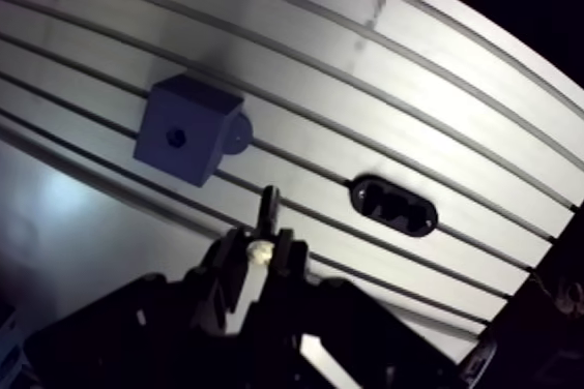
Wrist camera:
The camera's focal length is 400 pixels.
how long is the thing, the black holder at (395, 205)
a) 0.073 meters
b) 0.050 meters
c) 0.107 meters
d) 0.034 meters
c)
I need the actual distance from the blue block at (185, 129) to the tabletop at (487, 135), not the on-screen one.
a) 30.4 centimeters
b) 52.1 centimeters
a)
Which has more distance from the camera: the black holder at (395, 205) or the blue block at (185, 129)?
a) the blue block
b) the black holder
b)
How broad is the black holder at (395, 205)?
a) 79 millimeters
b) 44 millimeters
b)
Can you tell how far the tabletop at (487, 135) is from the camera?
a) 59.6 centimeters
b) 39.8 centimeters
b)
